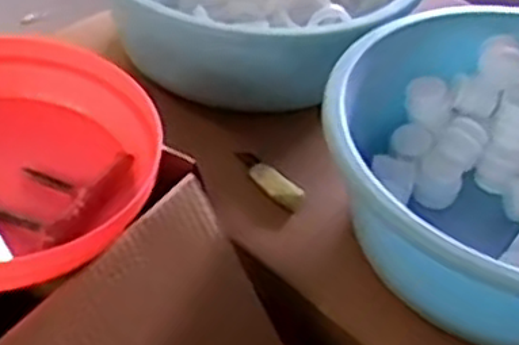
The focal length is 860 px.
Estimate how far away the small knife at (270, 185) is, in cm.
83.4
